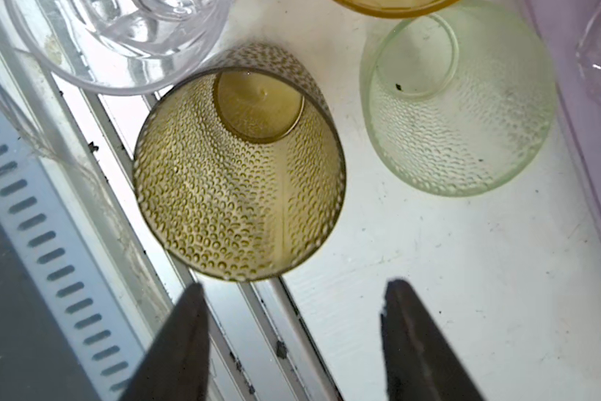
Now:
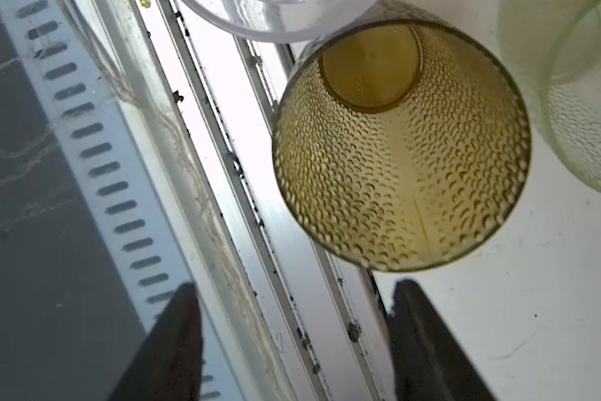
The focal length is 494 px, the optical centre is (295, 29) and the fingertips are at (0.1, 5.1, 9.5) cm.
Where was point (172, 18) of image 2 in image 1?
[83, 74]
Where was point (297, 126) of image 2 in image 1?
[167, 164]
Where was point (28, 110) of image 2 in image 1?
out of view
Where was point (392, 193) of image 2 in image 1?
[267, 213]
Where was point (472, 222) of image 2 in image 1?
[315, 230]
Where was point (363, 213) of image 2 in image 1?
[237, 233]
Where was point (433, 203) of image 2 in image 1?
[295, 217]
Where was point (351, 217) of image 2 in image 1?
[224, 239]
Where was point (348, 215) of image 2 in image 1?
[221, 237]
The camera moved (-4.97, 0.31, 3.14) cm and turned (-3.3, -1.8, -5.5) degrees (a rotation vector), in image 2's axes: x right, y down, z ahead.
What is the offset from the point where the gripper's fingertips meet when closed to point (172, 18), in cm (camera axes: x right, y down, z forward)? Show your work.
Match in image 1: (83, 74)
Lens distortion: small
Without the rotation = (83, 74) rotated by (3.3, 1.8, 5.5) degrees = (100, 26)
Disparity in x = 100 - 172 = -72 px
Pixels from centre = 100 - 295 = -195 px
Depth = (focal length * move right - pixels from centre * move ahead) / disparity = (494 * (-4.97) - (-195) * 3.14) / (-72) = (-2455.18 - (-612.3)) / (-72) = -1842.88 / (-72) = 25.6 cm
Right of the camera = (x - centre x) * depth / focal length = (172 - 295) * 25.6 / 494 = -6.4 cm
Down from the camera = (y - centre y) * depth / focal length = (18 - 29) * 25.6 / 494 = -0.6 cm
Offset = (right, down, depth) - fingertips = (-6.4, -0.6, 25.6) - (0.1, 5.1, 9.5) = (-6.5, -5.7, 16.1) cm
If I closed now, would that point be between the fingertips? no
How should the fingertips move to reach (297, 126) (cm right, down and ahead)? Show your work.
Match in image 1: (167, 164)
Lens distortion: small
Without the rotation = (167, 164) rotated by (3.3, 1.8, 5.5) degrees = (174, 121)
Disparity in x = 174 - 297 = -123 px
Pixels from centre = 174 - 295 = -121 px
Depth = (focal length * move right - pixels from centre * move ahead) / disparity = (494 * (-4.97) - (-121) * 3.14) / (-123) = (-2455.18 - (-379.94)) / (-123) = -2075.24 / (-123) = 16.9 cm
Right of the camera ~ 0.1 cm
Down from the camera ~ 3.1 cm
Offset = (right, down, depth) - fingertips = (0.1, 3.1, 16.9) - (0.1, 5.1, 9.5) = (0.0, -2.0, 7.4) cm
If I closed now, would that point be between the fingertips? no
